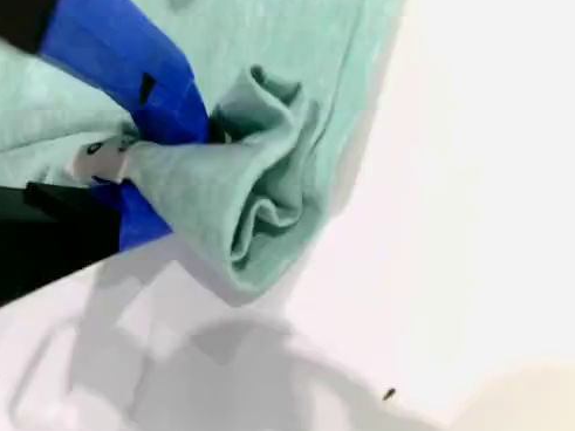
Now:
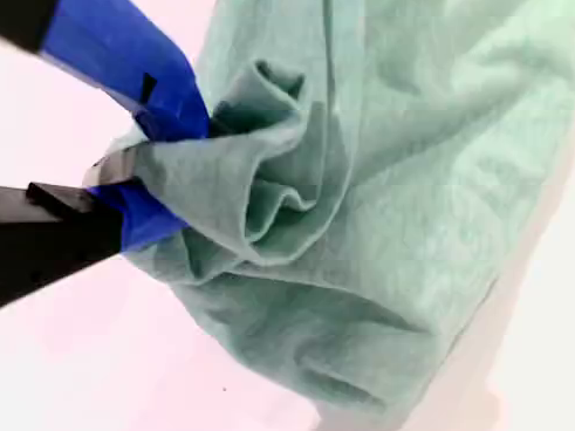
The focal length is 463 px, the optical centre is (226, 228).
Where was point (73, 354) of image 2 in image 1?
out of view
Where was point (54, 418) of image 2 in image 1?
out of view
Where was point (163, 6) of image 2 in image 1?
out of view
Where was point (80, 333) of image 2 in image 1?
out of view
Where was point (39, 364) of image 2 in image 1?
out of view
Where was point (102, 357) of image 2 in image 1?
out of view
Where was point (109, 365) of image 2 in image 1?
out of view
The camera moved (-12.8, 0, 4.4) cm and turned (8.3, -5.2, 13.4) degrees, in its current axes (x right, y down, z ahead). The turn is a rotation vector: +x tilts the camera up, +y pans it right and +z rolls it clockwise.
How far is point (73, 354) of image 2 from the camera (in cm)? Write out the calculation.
Match in image 1: out of view, so can't triangulate
Depth by eye ~ 23.7 cm
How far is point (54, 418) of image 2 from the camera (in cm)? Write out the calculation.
Match in image 1: out of view, so can't triangulate
Depth by eye ~ 23.6 cm
